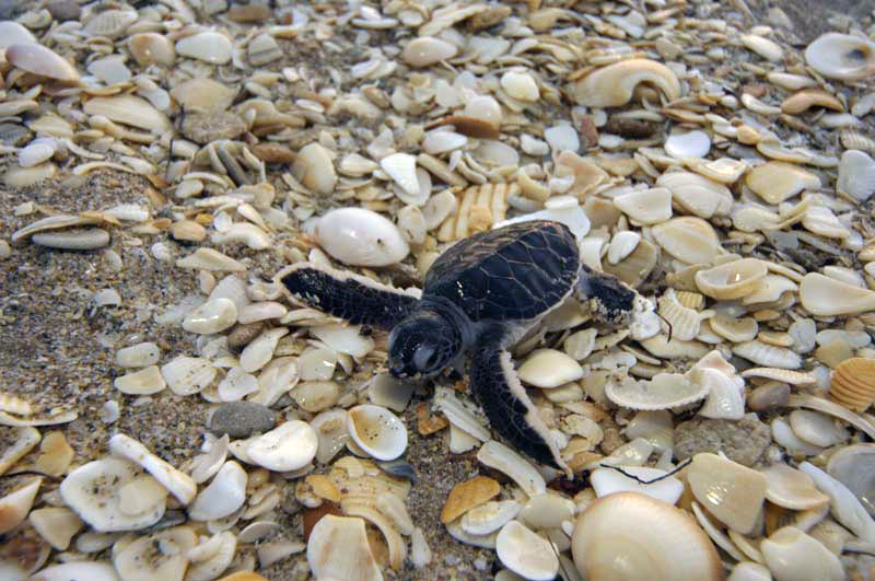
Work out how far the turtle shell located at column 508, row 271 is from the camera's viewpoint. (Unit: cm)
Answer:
20.8 cm
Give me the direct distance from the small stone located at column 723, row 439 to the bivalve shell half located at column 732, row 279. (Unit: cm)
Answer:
5.8 cm
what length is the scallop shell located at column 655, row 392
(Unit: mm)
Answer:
28 mm
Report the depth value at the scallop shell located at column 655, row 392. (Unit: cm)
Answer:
19.5 cm
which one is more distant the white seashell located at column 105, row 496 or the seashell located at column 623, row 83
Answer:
The seashell
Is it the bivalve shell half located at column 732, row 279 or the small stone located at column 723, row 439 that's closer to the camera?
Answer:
The small stone
